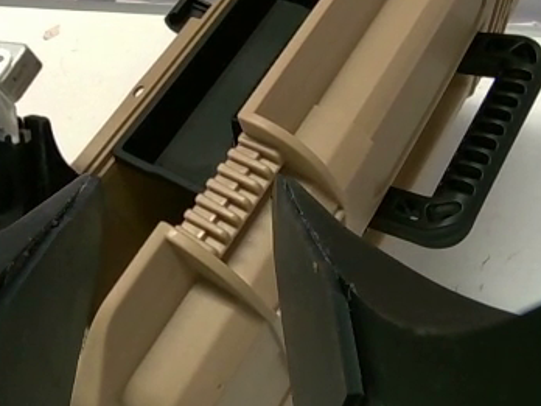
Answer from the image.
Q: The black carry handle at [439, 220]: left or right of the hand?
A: right
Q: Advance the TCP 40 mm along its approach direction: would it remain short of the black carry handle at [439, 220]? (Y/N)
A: Y
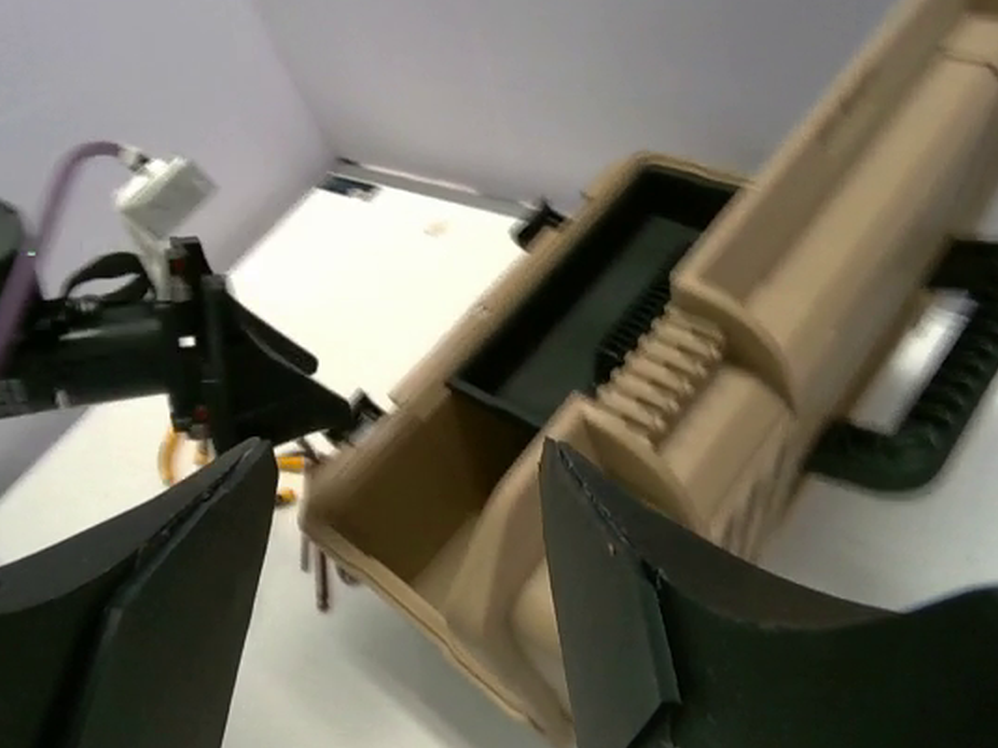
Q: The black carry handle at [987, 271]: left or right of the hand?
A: right
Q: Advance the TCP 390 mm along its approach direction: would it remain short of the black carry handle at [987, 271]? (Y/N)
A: N
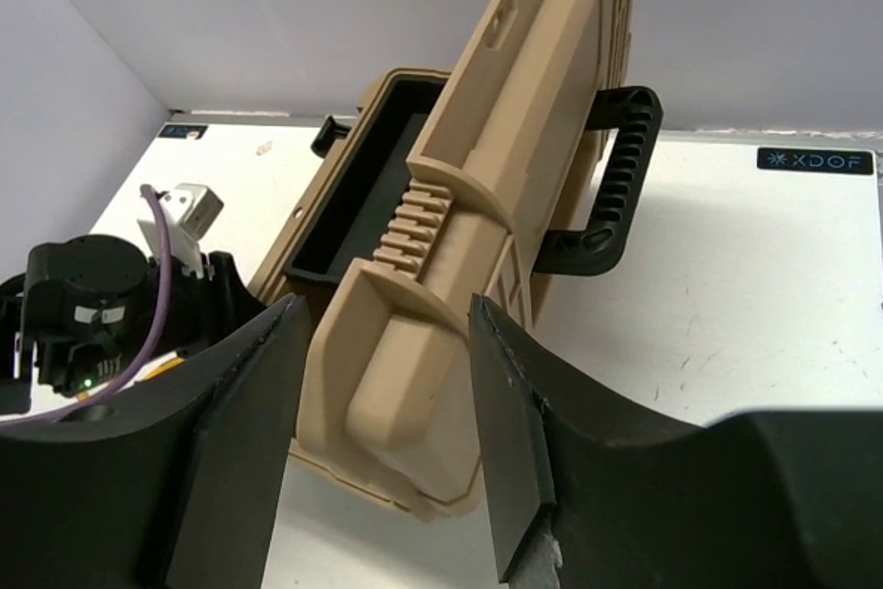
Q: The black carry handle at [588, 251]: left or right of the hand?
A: right
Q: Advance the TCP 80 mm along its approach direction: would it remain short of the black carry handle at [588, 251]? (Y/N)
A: Y
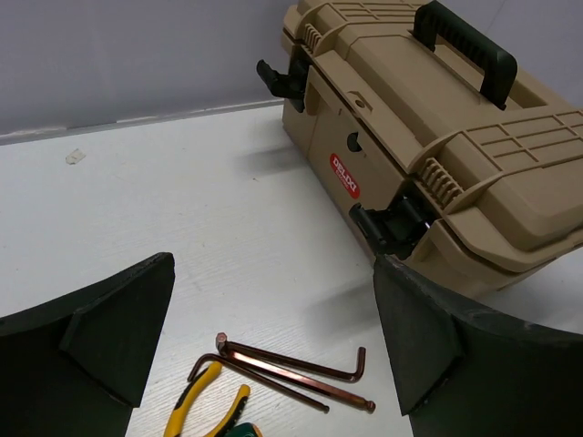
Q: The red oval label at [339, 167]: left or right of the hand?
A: right
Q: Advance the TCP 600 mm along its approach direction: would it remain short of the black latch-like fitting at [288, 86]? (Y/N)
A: N
